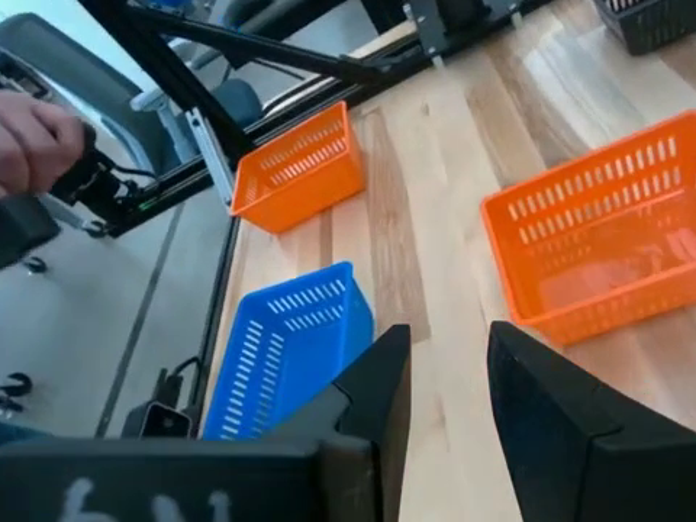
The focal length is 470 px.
| gripper advance to level with the orange basket at [650, 226] | 22 centimetres |
| fingertips to the black basket at [650, 22] | 44 centimetres |
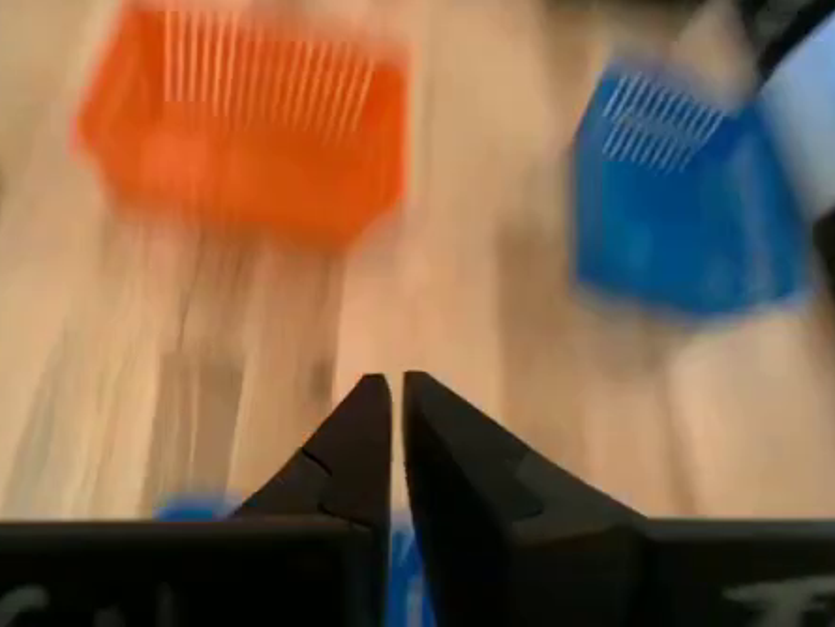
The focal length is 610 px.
| gripper advance to level with the orange basket at [242, 122] | 27 centimetres |
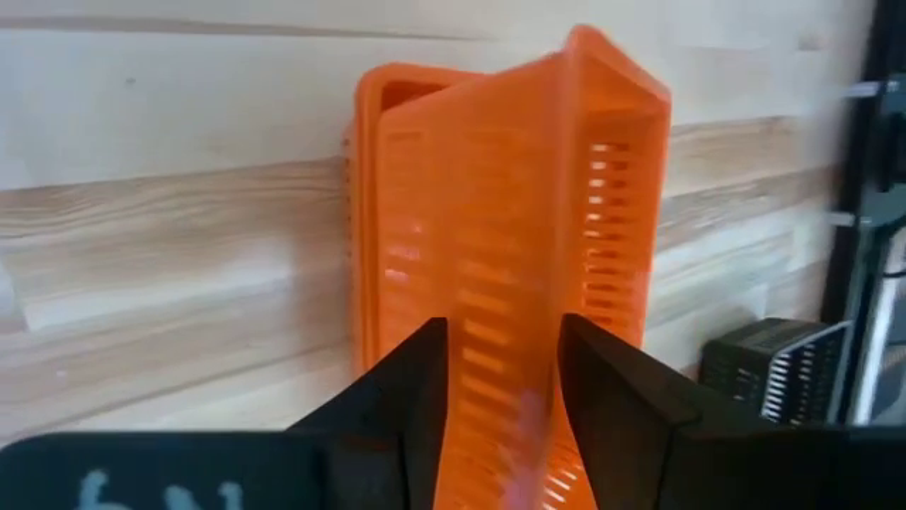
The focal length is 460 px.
| gripper advance to level with the black basket at [772, 361] | 17 centimetres |
